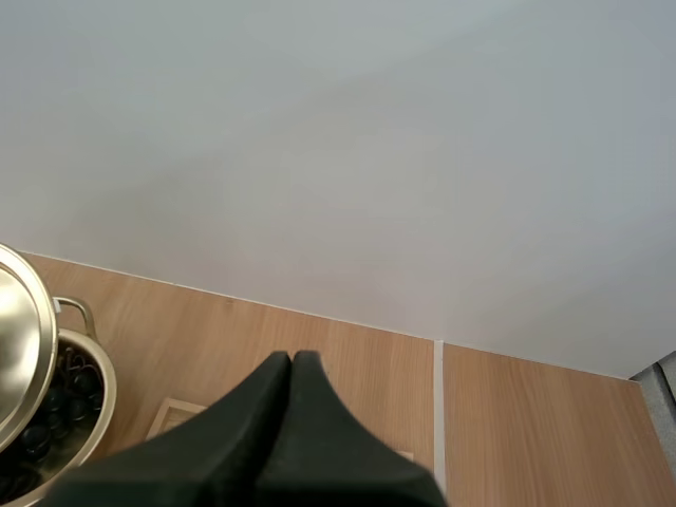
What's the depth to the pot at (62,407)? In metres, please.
Roughly 0.362 metres.
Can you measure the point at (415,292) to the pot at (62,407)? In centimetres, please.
Straight line: 36.1 centimetres.
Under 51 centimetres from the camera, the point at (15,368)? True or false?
true
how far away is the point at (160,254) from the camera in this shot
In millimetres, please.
Estimated at 489 millimetres.
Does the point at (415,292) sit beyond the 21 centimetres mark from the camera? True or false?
true
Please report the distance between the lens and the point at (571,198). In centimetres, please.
The depth is 33.8 centimetres.
